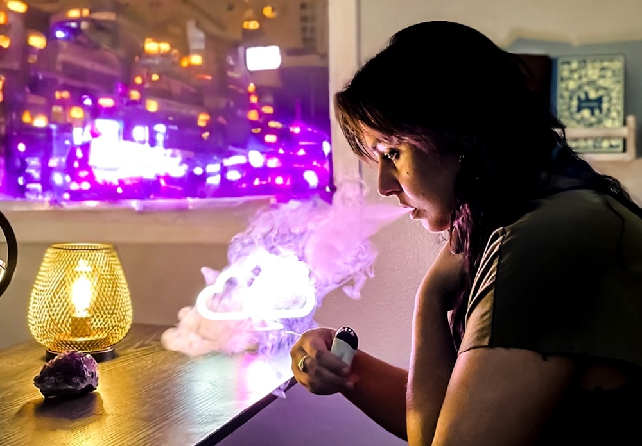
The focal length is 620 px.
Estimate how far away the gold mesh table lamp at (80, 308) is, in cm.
132.2
